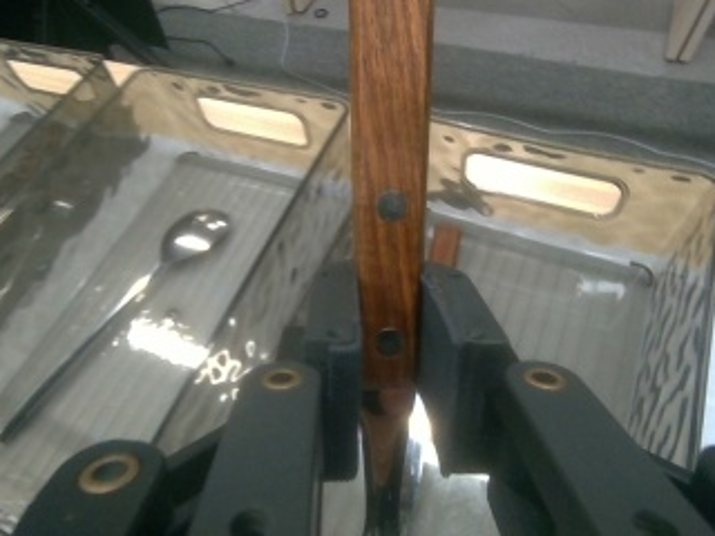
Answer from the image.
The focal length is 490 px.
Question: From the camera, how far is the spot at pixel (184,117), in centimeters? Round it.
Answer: The distance from the camera to the spot at pixel (184,117) is 34 cm.

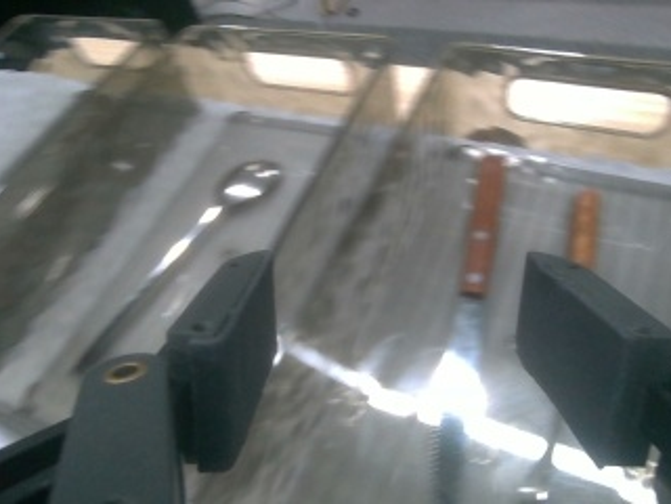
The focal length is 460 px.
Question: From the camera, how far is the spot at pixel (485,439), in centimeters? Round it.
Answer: The distance from the camera to the spot at pixel (485,439) is 20 cm.

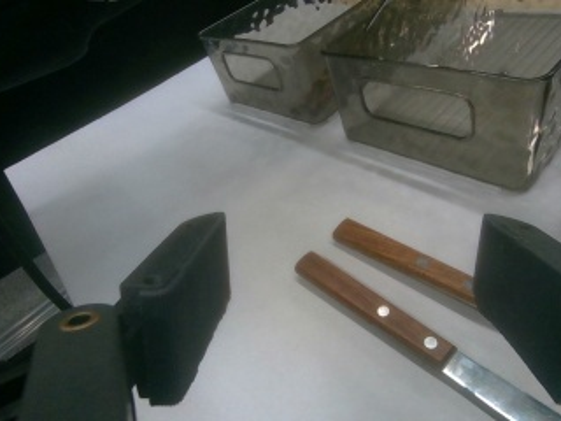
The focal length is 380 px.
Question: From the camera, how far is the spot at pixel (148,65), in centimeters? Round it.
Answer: The distance from the camera to the spot at pixel (148,65) is 89 cm.

